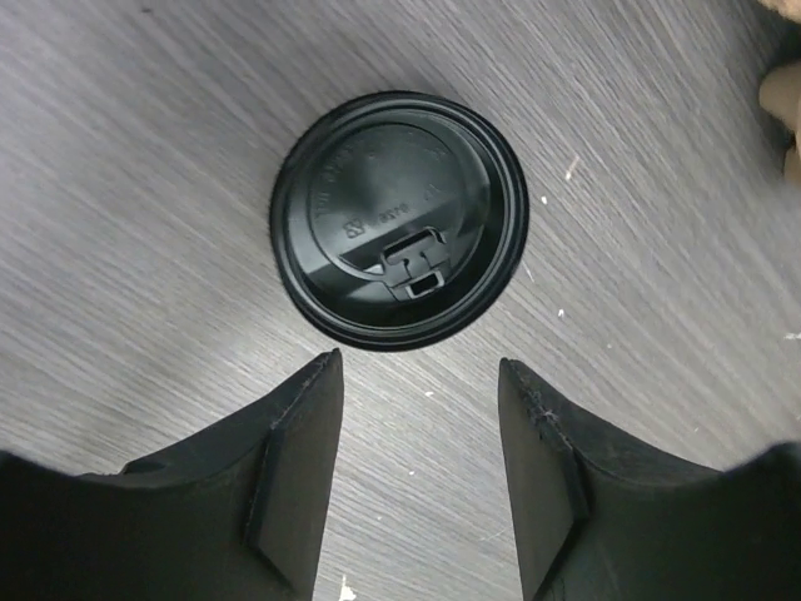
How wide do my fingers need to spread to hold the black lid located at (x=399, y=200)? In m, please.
0.094

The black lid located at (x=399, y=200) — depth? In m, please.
0.201

